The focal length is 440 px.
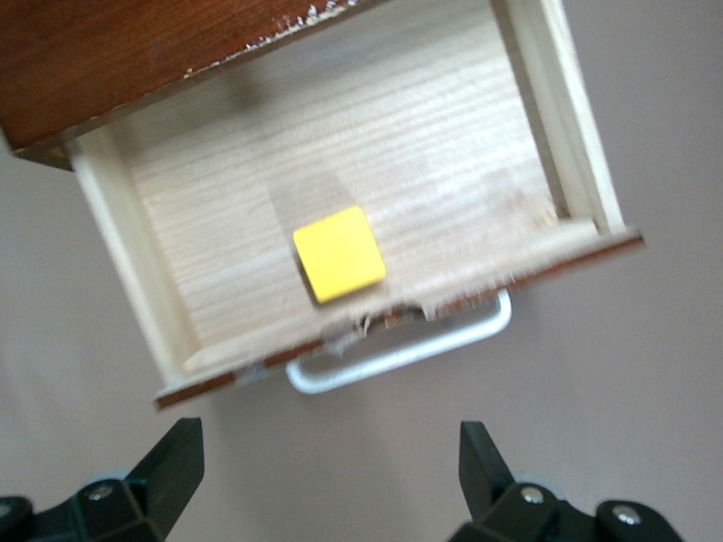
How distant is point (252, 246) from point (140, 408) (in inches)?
9.99

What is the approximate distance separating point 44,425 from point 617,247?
1.841 feet

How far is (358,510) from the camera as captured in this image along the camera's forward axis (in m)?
0.454

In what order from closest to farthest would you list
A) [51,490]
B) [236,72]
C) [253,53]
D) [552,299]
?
[253,53] → [236,72] → [552,299] → [51,490]

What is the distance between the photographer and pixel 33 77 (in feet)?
0.796

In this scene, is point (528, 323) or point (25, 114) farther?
point (528, 323)

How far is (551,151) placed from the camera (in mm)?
318

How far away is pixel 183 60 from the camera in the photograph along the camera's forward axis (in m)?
0.236

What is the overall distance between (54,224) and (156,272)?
22.2cm

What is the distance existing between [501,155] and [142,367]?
403mm

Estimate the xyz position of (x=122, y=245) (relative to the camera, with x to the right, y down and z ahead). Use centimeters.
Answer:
(-16.1, -1.8, 28.8)

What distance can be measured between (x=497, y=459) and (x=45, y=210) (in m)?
0.505

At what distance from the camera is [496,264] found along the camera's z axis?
28.9 centimetres

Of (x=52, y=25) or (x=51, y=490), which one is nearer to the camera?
(x=52, y=25)

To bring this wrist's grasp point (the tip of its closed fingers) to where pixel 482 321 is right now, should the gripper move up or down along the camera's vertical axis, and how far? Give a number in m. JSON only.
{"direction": "up", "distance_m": 0.024}

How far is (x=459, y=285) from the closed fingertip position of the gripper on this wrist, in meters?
0.147

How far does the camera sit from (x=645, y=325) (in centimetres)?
43.4

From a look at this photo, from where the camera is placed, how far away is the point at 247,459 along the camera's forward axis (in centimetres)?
45.6

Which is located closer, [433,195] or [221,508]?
[433,195]

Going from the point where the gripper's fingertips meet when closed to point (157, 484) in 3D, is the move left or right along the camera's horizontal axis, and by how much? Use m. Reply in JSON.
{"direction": "left", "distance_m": 0.045}

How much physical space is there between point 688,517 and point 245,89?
22.80 inches

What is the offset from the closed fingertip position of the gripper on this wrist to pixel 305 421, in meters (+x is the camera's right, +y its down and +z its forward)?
(-0.050, 0.095, 0.288)

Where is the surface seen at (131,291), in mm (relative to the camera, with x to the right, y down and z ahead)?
(-155, 13, 289)

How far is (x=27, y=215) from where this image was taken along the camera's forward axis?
449 mm

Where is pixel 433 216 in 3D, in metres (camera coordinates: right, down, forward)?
(0.051, -0.042, 0.326)

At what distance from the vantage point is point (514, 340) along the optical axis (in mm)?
439

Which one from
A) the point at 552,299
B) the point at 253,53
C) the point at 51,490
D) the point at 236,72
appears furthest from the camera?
the point at 51,490
